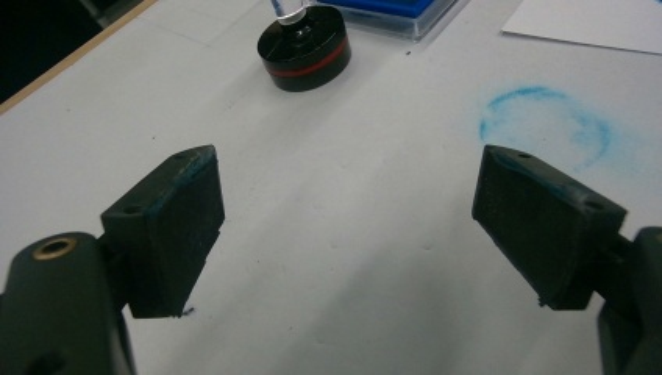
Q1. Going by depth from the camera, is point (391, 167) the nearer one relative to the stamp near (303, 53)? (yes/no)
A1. Yes

